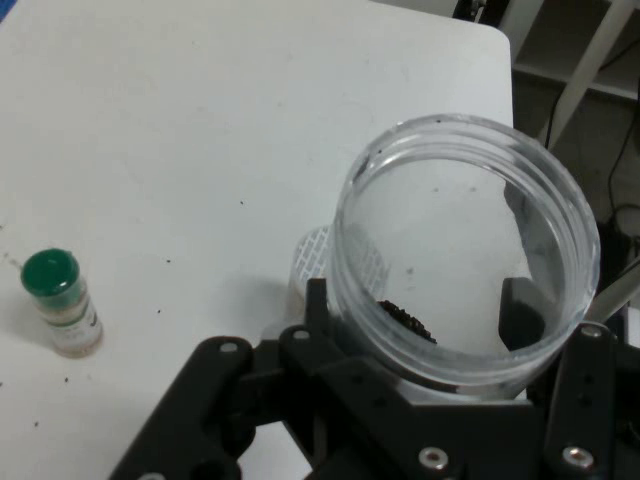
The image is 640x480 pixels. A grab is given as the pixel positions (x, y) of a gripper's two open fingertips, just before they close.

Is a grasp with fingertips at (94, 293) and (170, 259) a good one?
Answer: No

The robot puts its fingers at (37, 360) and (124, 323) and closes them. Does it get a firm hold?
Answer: No

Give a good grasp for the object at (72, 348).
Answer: [[17, 312], [100, 276]]

